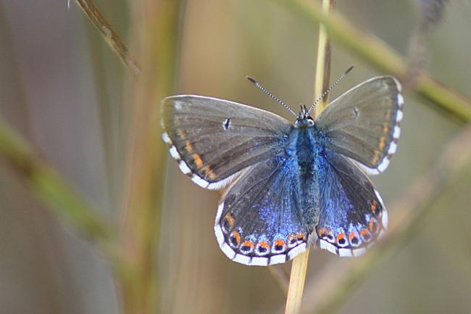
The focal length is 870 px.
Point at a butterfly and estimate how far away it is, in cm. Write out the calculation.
Pixel: (290, 169)
Edge pixels: (179, 167), (381, 171)
Size in the image = √((381 - 179)² + (171 - 167)²) = 202 px
True size ≈ 2.5 cm
Depth = focal length × true size / size in the image = 870 × 2.5 / 202 = 10.8 cm
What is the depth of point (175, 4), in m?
0.065
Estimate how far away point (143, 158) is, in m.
0.066
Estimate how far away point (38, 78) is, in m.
0.144
